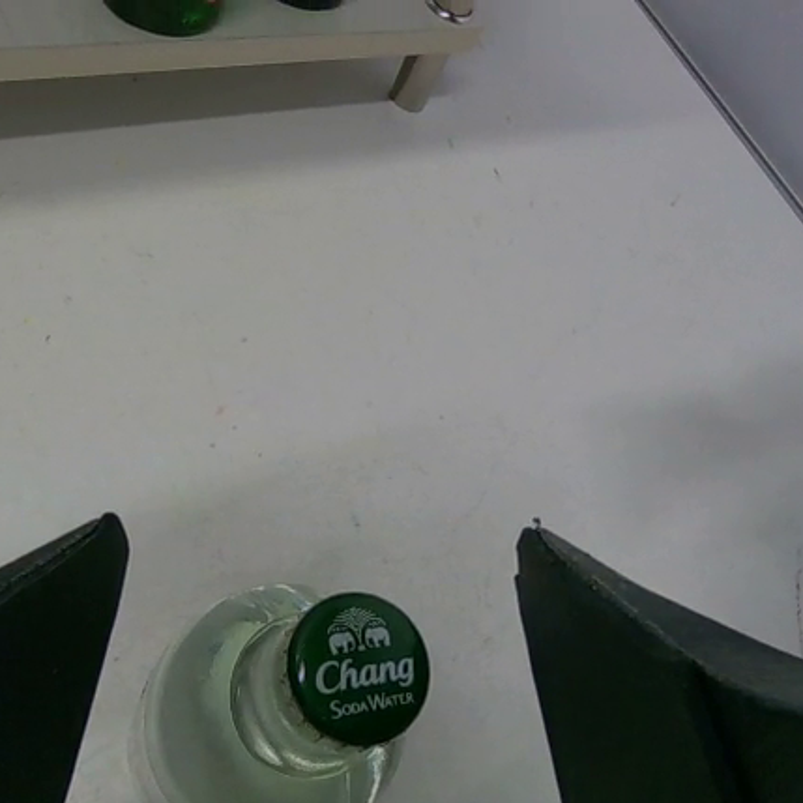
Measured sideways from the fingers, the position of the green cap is 0.8 cm to the right.
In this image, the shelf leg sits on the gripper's right.
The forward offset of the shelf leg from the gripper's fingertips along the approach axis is 38.6 cm.
